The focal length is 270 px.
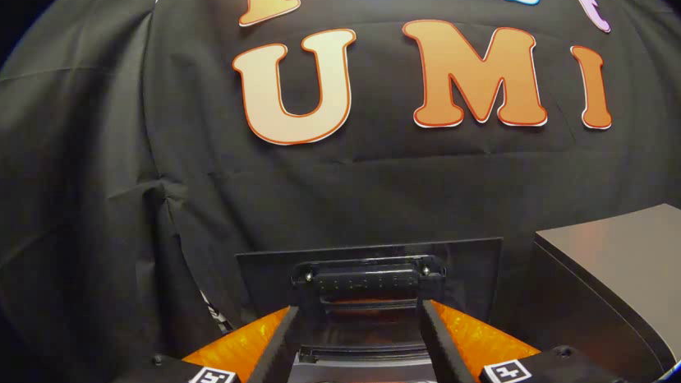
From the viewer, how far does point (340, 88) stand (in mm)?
621

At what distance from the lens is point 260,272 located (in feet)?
1.257

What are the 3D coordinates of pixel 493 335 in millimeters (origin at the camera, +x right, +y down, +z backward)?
(67, 73, -89)

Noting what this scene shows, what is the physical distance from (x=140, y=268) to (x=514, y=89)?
117.4cm

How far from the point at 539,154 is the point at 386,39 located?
530mm

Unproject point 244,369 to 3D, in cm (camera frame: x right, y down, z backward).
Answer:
(-3.9, 7.7, -7.7)

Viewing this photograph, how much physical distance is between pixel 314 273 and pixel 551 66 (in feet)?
2.779

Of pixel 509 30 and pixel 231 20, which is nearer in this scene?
pixel 509 30

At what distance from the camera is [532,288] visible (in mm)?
305

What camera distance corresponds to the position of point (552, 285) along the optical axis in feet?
0.835

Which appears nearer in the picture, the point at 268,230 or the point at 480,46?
the point at 480,46

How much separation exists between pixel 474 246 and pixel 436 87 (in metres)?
0.456

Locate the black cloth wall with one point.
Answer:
[114, 184]

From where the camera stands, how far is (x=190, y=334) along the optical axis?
27.67 inches

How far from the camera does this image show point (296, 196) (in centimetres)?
72.4

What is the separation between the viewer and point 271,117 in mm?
674

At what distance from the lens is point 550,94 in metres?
0.530
